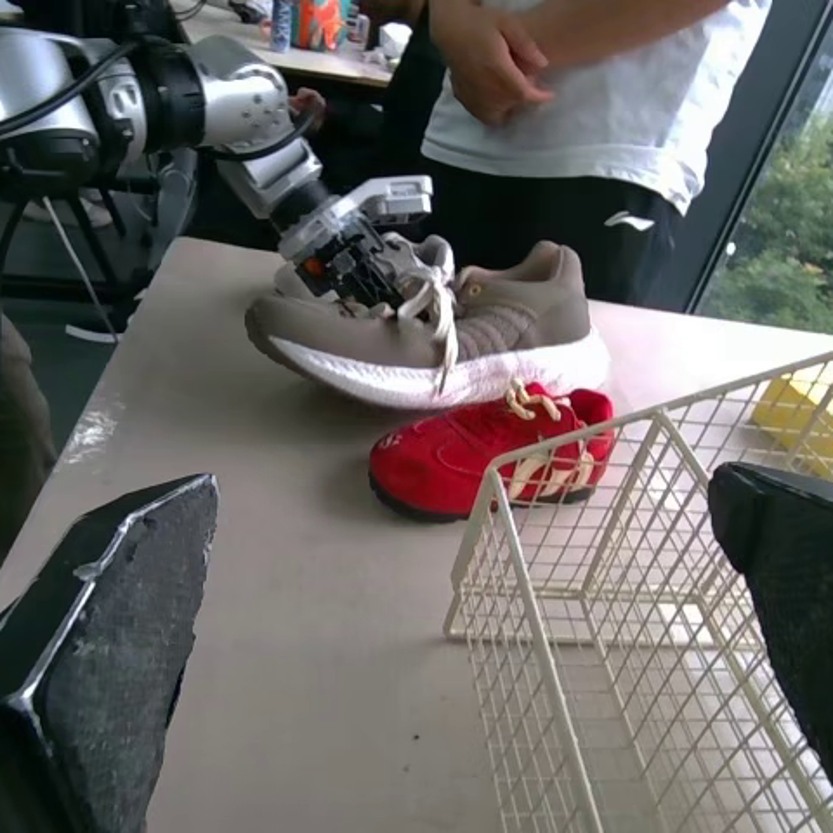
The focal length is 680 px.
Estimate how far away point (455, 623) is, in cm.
33.1
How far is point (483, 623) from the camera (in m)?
0.327
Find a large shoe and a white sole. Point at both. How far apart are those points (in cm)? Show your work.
Large shoe: at (474, 330), depth: about 43.3 cm
White sole: at (575, 365), depth: about 46.3 cm
Offset across the image: about 7.4 cm
Depth offset = 46.3 - 43.3 = 3.0 cm
Total distance = sqrt(offset across the image^2 + depth offset^2) = sqrt(7.4^2 + 3.0^2) = 8.0 cm
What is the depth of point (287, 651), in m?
0.306
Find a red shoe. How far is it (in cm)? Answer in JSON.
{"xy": [429, 467], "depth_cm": 37.2}
